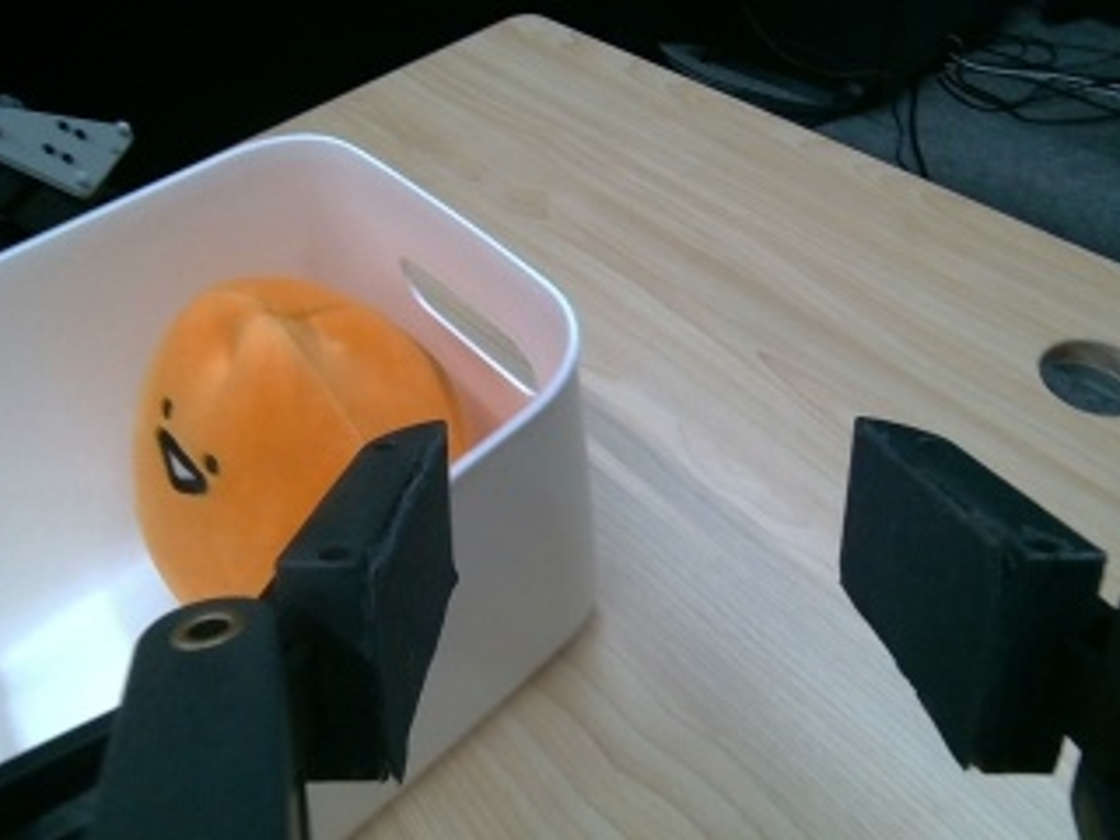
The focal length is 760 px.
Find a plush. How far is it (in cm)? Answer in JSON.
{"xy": [288, 376], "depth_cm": 21.3}
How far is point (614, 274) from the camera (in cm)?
44.1
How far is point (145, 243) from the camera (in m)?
0.272
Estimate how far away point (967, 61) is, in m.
1.782
